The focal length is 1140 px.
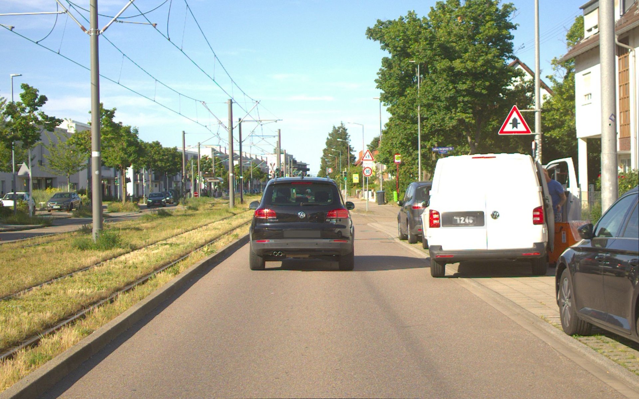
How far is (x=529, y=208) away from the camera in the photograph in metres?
17.5

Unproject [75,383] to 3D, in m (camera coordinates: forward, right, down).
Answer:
(8.73, -1.85, 1.43)

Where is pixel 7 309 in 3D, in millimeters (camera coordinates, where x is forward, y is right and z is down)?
(13756, -3734, 1368)

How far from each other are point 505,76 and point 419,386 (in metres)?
55.3

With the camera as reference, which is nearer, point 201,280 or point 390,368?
point 390,368

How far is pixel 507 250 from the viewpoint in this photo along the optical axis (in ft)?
57.1

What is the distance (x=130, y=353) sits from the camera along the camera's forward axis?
1016cm

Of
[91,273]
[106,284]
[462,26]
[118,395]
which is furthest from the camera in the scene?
[462,26]

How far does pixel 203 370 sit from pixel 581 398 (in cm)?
302

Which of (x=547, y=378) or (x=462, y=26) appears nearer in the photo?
(x=547, y=378)

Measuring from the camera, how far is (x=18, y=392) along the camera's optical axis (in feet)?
27.3

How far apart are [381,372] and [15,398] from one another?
2955 millimetres

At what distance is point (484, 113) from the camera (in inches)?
2510

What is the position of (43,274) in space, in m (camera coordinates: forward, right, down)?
(18.86, -4.53, 1.30)

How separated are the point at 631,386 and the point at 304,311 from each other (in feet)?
18.6

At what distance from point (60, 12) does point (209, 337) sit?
61.5ft

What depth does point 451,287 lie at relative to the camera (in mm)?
16729

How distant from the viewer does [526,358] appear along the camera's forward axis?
9.82 metres

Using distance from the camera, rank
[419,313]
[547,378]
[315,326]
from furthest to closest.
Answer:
[419,313] → [315,326] → [547,378]

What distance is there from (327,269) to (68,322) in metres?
7.88

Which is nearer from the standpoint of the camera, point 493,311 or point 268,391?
point 268,391

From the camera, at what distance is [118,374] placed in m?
9.03

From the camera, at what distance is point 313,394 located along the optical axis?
821 centimetres
